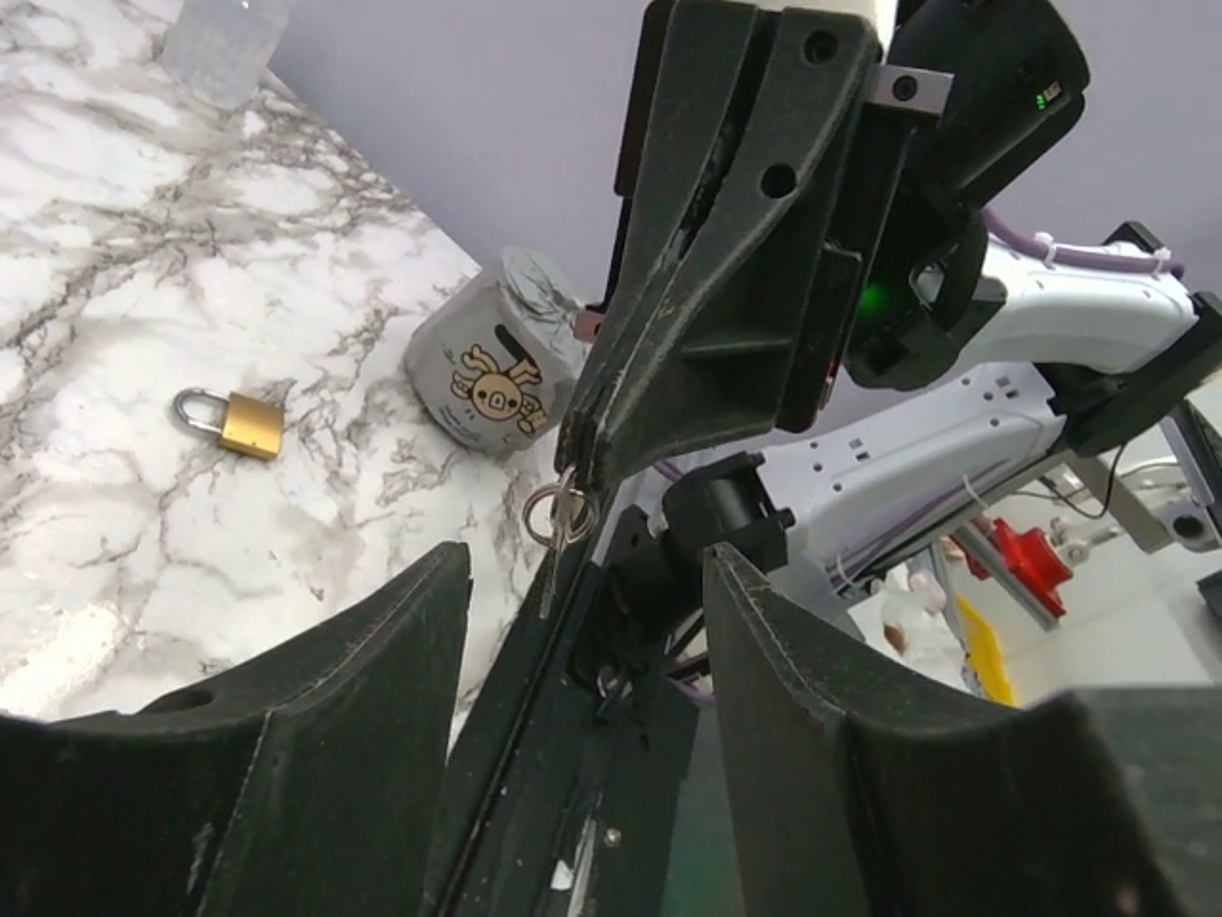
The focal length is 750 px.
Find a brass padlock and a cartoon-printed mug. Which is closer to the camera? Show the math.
Brass padlock: at (252, 425), depth: about 42.6 cm
Cartoon-printed mug: at (493, 362), depth: about 51.0 cm
Comparison: 42.6 < 51.0
Answer: brass padlock
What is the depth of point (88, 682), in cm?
30.9
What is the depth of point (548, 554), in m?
0.556
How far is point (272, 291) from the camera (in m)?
0.516
